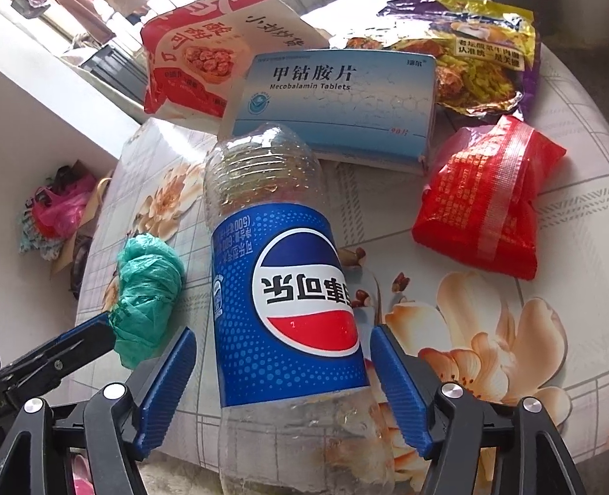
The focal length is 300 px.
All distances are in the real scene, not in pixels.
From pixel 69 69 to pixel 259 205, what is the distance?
152.0cm

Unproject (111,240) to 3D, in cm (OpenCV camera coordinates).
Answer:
(-27.8, -1.2, 36.5)

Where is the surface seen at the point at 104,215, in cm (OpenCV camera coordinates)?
(-34.5, -6.0, 43.0)

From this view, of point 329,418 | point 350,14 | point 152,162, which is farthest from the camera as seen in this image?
point 152,162

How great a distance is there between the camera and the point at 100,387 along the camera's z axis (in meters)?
0.237

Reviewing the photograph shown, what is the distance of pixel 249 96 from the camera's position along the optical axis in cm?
18.7

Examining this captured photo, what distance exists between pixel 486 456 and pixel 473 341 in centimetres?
5.5

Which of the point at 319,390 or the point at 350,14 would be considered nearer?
the point at 319,390

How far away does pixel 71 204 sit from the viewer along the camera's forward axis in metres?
0.972

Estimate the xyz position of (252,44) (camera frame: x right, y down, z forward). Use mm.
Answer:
(-47, -199, 238)

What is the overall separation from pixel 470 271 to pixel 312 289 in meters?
0.084

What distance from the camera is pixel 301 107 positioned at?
0.172 meters

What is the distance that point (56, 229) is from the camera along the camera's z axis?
3.122 ft

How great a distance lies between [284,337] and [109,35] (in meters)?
2.036

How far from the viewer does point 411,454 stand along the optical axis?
10.4 cm

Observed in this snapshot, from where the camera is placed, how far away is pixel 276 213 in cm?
11.8

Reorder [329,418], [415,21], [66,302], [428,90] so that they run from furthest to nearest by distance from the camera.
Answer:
[66,302] → [415,21] → [428,90] → [329,418]

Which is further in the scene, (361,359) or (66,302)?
(66,302)

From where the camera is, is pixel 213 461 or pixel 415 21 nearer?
pixel 213 461

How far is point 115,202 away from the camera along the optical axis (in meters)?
0.423

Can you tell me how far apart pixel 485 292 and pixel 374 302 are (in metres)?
0.058

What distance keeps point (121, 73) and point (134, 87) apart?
12.4cm

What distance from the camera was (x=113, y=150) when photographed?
1.074 meters
